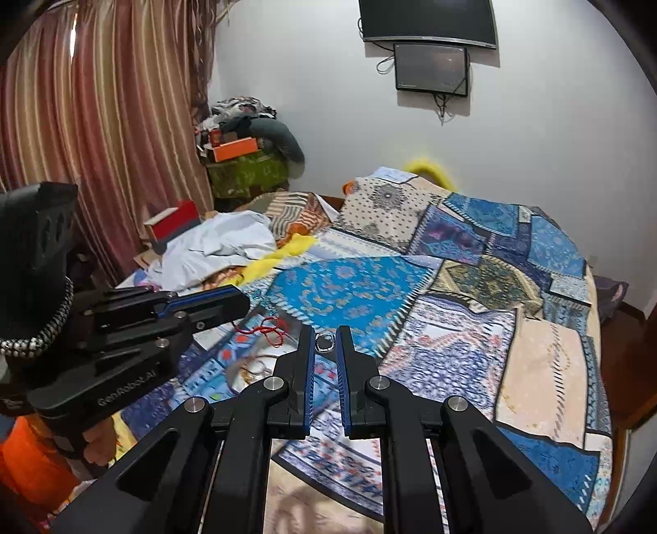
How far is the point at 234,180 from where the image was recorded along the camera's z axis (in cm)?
157.2

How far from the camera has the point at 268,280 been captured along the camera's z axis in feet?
1.457

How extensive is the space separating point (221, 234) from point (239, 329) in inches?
25.35

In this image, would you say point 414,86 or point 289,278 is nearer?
point 289,278

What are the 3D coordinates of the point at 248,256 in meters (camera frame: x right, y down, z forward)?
(-0.238, -0.050, 0.819)

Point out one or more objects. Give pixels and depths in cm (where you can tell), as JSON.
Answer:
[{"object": "small silver ring", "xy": [325, 342]}, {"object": "curtain", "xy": [82, 164]}, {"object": "red box", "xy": [175, 222], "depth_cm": 110.6}]

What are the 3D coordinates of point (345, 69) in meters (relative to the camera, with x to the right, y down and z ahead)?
(0.159, -1.243, 1.185)

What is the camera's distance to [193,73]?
1386mm

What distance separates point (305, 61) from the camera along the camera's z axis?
126.2cm

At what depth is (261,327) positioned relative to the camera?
0.361 m

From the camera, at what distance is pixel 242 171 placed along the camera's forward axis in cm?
148.9

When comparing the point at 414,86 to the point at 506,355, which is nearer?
the point at 506,355

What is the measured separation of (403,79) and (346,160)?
692 mm

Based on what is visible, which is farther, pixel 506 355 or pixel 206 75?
pixel 206 75

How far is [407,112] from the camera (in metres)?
1.182

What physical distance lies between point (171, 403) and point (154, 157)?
1806 millimetres

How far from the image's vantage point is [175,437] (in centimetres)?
5.3

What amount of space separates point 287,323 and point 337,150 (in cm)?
150.9
